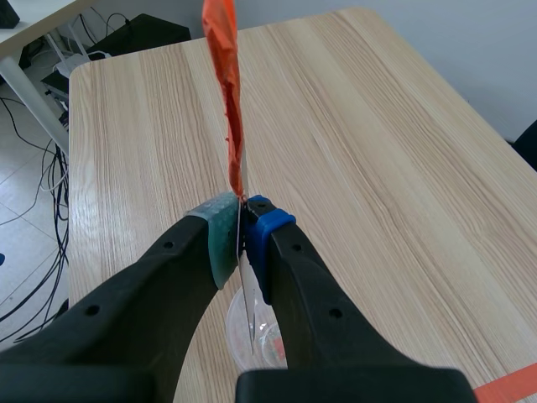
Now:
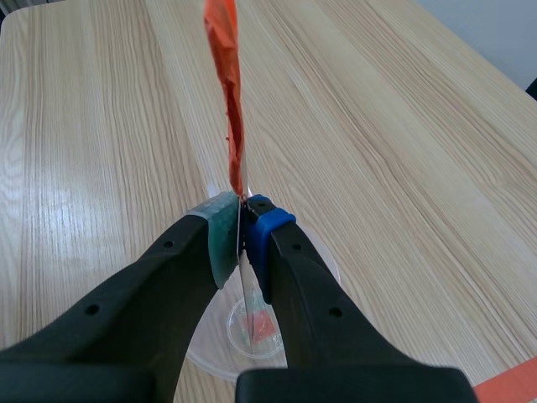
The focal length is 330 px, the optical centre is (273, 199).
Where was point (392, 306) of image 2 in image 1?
[388, 333]
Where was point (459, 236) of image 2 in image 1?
[445, 278]
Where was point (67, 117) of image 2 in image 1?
[128, 166]
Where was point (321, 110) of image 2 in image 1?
[336, 163]
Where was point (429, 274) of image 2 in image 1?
[419, 308]
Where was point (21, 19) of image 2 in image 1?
[84, 74]
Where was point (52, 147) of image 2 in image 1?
[118, 192]
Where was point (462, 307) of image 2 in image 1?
[444, 337]
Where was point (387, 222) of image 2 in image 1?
[387, 265]
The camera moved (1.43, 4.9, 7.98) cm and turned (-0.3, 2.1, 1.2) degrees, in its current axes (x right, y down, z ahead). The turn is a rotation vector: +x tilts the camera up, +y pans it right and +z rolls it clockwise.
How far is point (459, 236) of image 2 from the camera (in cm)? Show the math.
In image 1: (445, 278)
Lens distortion: small
With the camera's turn undone = (445, 278) rotated by (0.3, -2.1, -1.2) degrees = (431, 271)
Disparity in y = 271 - 236 = 35 px
Pixels from centre = 271 - 199 = 72 px
Depth = (focal length * move down - pixels from centre * move ahead) / disparity = (330 * 4.9 - 72 * 7.98) / 35 = (1617 - 574.56) / 35 = 1042.44 / 35 = 29.8 cm
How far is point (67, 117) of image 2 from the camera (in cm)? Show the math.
In image 1: (128, 166)
Lens distortion: small
With the camera's turn undone = (128, 166) rotated by (0.3, -2.1, -1.2) degrees = (113, 167)
Disparity in y = 167 - 117 = 50 px
Pixels from centre = 167 - 199 = -32 px
Depth = (focal length * move down - pixels from centre * move ahead) / disparity = (330 * 4.9 - (-32) * 7.98) / 50 = (1617 - (-255.36)) / 50 = 1872.36 / 50 = 37.4 cm
